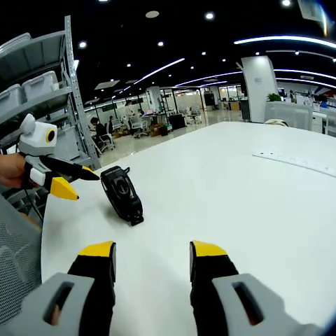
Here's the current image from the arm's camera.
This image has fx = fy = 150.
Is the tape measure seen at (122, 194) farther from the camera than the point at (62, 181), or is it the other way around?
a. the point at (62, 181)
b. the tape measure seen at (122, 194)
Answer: b
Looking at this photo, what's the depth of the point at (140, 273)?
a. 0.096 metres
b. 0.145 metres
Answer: b
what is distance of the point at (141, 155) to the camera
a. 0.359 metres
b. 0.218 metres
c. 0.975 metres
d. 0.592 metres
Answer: d
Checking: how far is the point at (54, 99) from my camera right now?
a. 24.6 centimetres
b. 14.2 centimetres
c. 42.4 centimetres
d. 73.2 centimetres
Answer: d
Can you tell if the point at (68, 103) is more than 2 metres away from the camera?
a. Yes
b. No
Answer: b
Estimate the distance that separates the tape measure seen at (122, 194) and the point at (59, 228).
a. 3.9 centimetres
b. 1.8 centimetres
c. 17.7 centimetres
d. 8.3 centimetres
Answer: c
